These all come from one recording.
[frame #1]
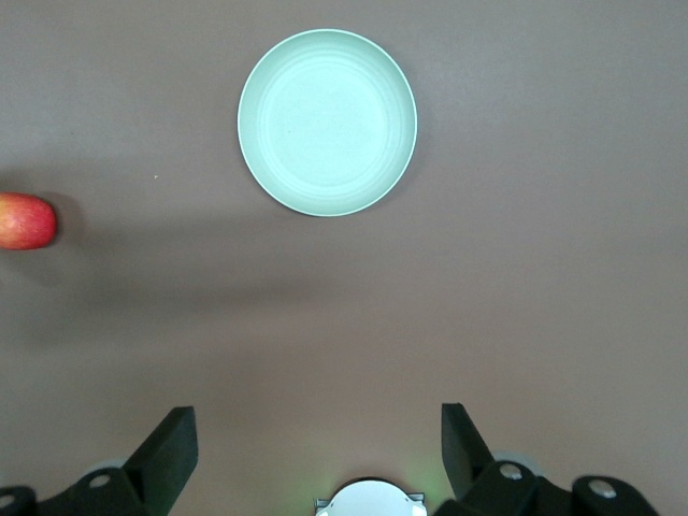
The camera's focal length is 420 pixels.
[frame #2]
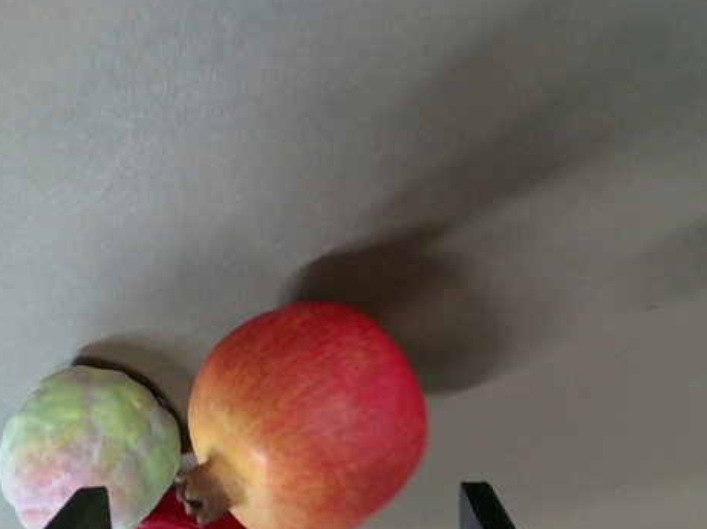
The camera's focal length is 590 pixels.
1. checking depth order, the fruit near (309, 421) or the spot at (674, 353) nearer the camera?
fruit near (309, 421)
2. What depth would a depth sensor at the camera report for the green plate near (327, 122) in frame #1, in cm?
53.7
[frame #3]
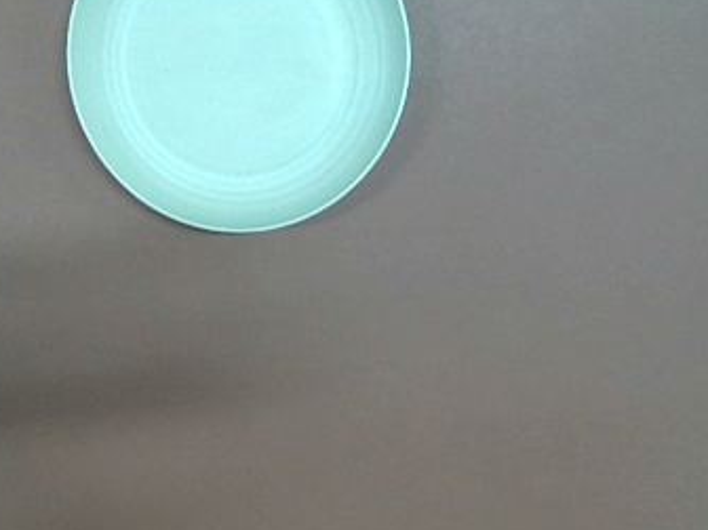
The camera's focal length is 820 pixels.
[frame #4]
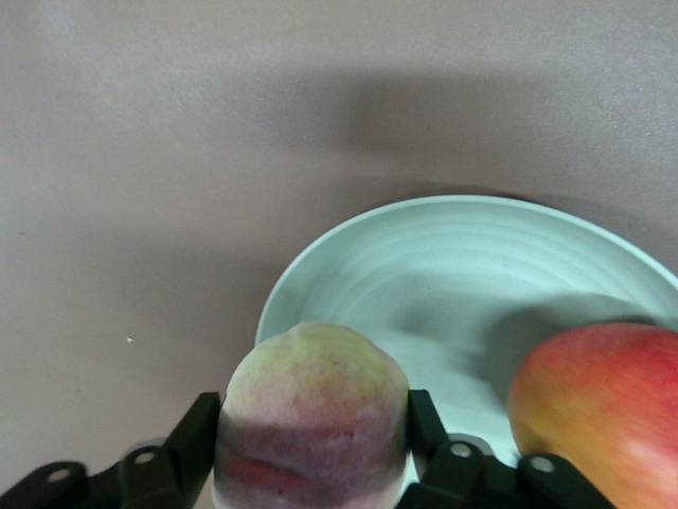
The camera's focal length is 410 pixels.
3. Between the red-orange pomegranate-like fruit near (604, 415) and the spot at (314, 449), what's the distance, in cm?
9.9
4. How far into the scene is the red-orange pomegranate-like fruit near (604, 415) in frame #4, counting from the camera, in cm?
13.8
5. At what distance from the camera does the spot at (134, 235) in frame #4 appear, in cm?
27.7
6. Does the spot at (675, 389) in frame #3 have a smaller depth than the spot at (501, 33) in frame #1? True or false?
false
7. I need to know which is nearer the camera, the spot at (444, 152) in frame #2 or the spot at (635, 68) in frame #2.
spot at (635, 68) in frame #2
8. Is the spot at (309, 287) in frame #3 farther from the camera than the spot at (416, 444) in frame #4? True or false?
true
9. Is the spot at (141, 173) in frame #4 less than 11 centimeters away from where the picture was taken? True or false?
false
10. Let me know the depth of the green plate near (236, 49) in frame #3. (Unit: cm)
55.3
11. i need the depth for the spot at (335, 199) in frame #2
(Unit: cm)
19.5
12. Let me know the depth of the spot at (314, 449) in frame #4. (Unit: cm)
11.8
